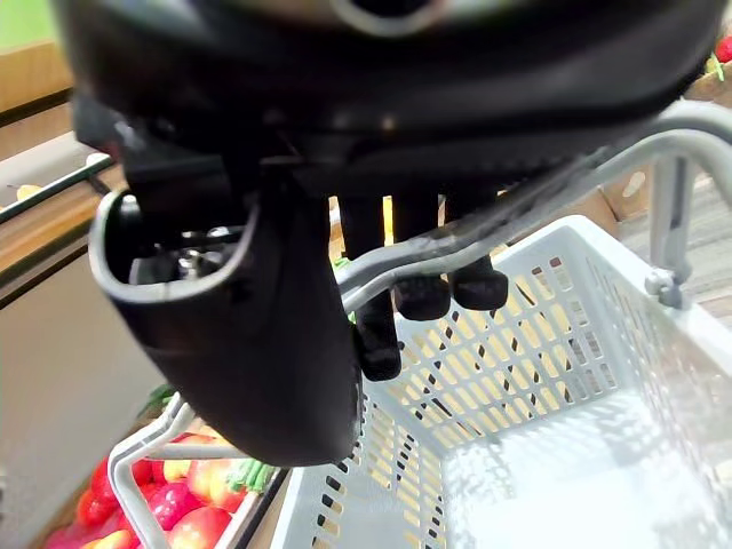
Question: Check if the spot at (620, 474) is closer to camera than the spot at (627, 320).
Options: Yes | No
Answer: No

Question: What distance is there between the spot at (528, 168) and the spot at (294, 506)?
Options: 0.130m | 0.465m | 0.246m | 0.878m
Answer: 0.246m

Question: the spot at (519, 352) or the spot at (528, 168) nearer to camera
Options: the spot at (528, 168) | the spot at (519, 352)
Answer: the spot at (528, 168)

